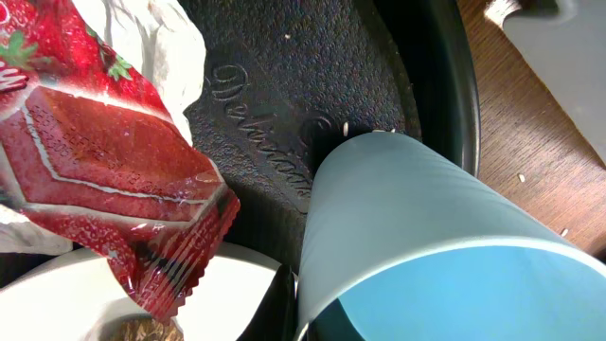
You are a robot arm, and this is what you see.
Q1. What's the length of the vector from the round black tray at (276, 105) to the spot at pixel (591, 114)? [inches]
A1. 5.9

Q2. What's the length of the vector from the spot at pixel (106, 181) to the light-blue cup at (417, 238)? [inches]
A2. 3.2

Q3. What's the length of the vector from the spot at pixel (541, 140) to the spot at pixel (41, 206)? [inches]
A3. 8.6

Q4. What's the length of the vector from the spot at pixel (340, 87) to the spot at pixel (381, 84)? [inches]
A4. 0.7

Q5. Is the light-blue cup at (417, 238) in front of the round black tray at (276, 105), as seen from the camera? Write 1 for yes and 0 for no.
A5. 1

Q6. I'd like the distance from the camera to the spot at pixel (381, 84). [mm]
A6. 129

